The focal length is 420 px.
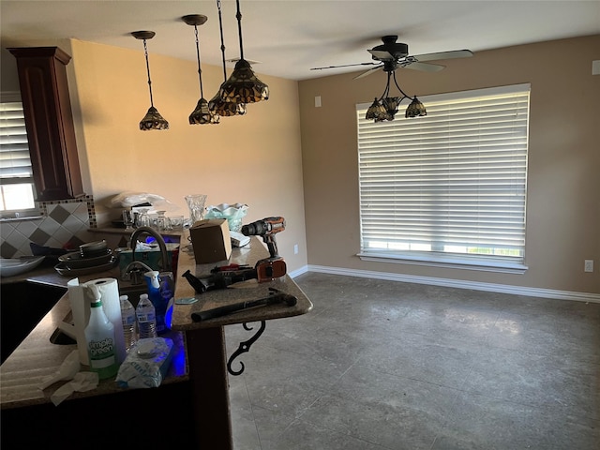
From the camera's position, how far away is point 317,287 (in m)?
5.17

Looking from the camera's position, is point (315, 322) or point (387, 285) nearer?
point (315, 322)

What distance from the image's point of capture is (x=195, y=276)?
183 cm

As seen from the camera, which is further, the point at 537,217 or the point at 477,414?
the point at 537,217

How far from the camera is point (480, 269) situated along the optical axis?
4727mm

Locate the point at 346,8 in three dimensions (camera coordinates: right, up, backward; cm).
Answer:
(31, 145, -283)

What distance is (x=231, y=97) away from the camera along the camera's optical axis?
1856 millimetres

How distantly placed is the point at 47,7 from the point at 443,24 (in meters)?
2.78

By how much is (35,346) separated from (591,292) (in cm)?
472

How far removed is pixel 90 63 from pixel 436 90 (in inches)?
135

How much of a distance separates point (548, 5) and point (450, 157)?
193 cm

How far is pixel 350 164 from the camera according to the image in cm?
534

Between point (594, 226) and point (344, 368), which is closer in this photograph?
point (344, 368)

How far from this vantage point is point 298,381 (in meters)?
3.02

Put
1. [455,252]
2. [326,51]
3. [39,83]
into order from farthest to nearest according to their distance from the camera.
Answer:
[455,252] → [326,51] → [39,83]

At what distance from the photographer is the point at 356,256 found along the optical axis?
5500mm

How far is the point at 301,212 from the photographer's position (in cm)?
572

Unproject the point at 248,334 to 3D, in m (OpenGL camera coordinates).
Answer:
(-0.47, -1.01, -3.91)

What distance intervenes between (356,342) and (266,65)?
9.73ft

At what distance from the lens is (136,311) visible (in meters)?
1.59

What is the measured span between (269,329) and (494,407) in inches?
78.4

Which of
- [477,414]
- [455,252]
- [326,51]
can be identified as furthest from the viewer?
[455,252]

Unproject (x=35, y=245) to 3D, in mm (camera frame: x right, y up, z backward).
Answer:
(-2048, -156, -3258)
